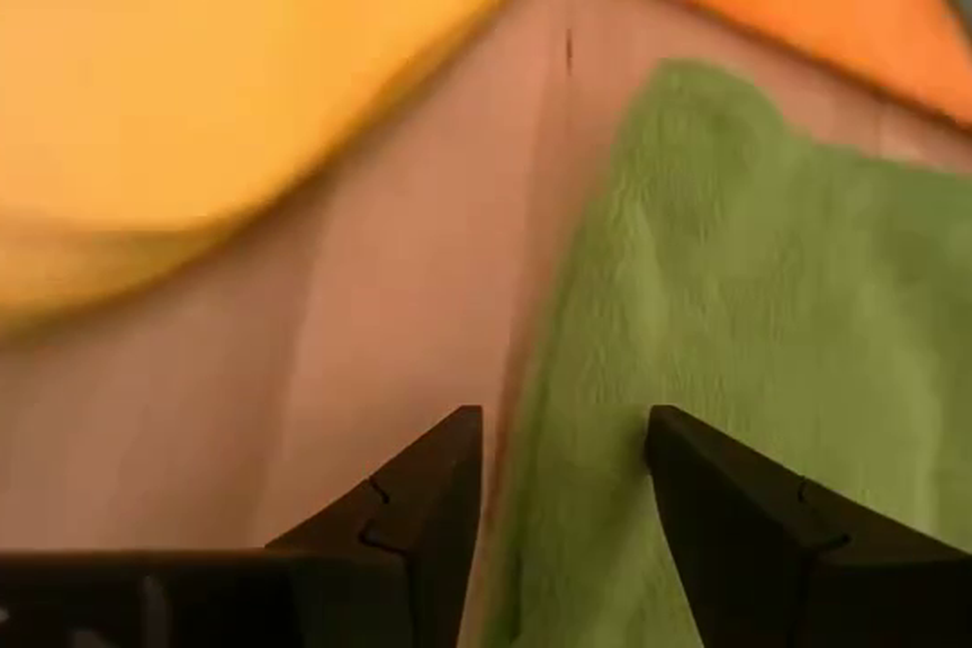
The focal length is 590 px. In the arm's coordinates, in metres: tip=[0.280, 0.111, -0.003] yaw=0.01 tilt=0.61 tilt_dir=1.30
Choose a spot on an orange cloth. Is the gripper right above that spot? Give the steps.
Orange cloth: pixel (897, 42)
Going straight down, the gripper lands at: (575, 428)
Offset right in the image ≈ 0.091 m
Offset up in the image ≈ 0.102 m
Image right, in the arm's axes = (cos(yaw), sin(yaw)) = (cos(0.01), sin(0.01)) = (1.000, 0.010)
Image up, in the arm's axes = (-sin(yaw), cos(yaw)) = (-0.010, 1.000)
Move = offset right · image right + offset up · image up = 0.091 · (1.000, 0.010) + 0.102 · (-0.010, 1.000) = (0.090, 0.103) m
Goal = tip + move = (0.280, 0.111) + (0.090, 0.103) = (0.370, 0.214) m
Length of the move = √(0.090² + 0.103²) = 0.137 m
Lined up (within 0.02 m)? 0.137 ≥ 0.02, so no
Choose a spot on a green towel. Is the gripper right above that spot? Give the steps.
Green towel: pixel (830, 296)
Going straight down, the gripper lands at: (575, 428)
Offset right in the image ≈ 0.058 m
Offset up in the image ≈ 0.029 m
Image right, in the arm's axes = (cos(yaw), sin(yaw)) = (cos(0.01), sin(0.01)) = (1.000, 0.010)
Image up, in the arm's axes = (-sin(yaw), cos(yaw)) = (-0.010, 1.000)
Move = offset right · image right + offset up · image up = 0.058 · (1.000, 0.010) + 0.029 · (-0.010, 1.000) = (0.058, 0.030) m
Goal = tip + move = (0.280, 0.111) + (0.058, 0.030) = (0.338, 0.141) m
Length of the move = √(0.058² + 0.030²) = 0.065 m
Lined up (within 0.02 m)? 0.065 ≥ 0.02, so no
